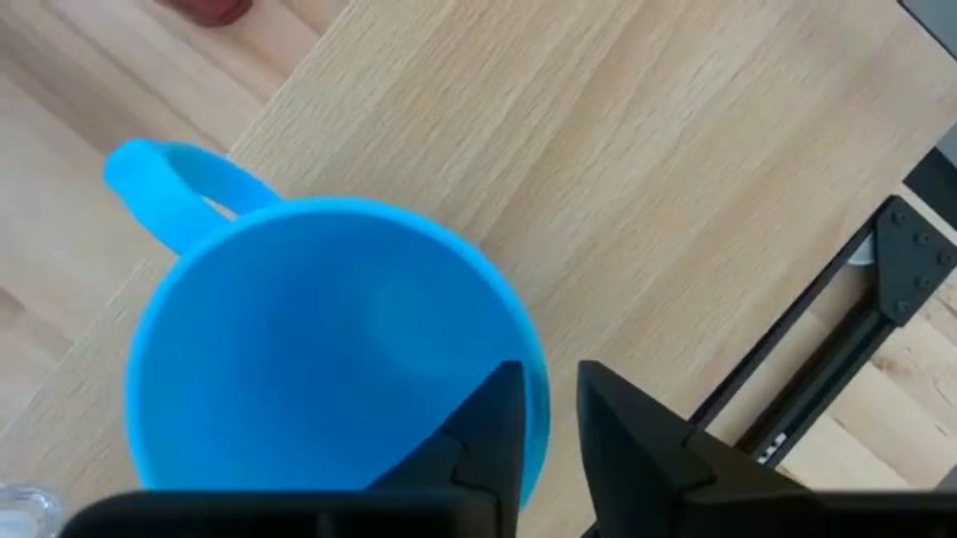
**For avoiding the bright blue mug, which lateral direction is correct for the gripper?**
Right.

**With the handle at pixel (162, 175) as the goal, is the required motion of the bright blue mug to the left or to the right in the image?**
Left.

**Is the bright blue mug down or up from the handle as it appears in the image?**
Down.

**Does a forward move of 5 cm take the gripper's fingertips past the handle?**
Yes.

